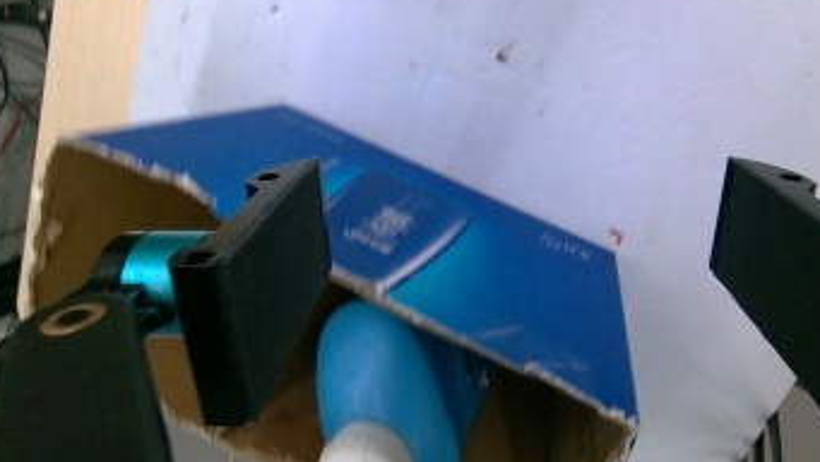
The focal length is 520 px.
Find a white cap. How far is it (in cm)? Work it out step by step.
Pixel: (364, 439)
Opposite edges: (328, 445), (405, 445)
Span in the image = 405 − 328 = 77 px
Actual span ≈ 2.7 cm
Distance = focal length × actual span / span in the image = 520 × 2.7 / 77 = 18.2 cm
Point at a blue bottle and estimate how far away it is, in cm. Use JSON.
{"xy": [400, 381], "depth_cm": 19.7}
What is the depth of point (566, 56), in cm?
31.6
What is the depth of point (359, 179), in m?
0.283
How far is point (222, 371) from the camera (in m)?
0.072
